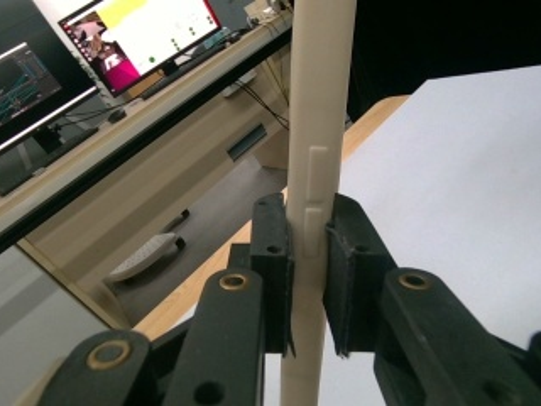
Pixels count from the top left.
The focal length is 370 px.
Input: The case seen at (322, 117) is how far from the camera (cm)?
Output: I'd say 8.2cm.
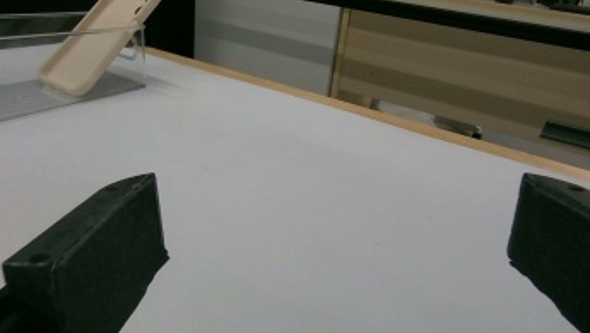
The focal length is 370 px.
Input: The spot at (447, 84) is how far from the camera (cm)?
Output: I'd say 136.2cm.
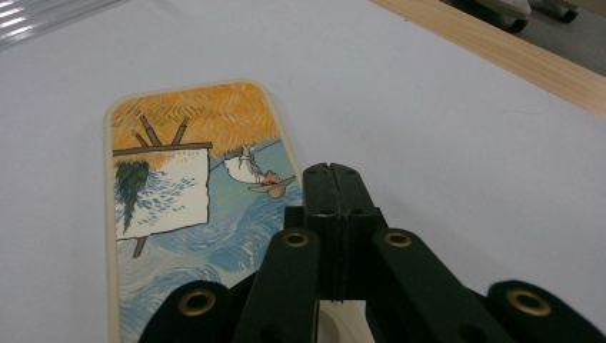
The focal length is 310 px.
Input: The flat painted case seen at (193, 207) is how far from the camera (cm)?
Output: I'd say 12.1cm.
